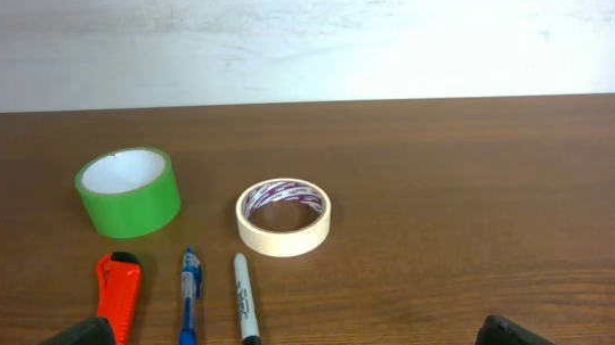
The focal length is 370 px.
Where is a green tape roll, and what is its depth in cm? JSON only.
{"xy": [137, 208], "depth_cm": 33.7}
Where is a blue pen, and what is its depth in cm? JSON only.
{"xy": [191, 264], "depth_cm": 31.6}
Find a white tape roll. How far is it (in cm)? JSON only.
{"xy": [277, 244], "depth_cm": 32.5}
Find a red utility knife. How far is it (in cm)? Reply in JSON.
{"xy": [118, 269], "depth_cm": 30.4}
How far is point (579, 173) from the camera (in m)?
0.435
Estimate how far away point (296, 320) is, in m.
0.281
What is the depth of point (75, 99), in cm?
58.9
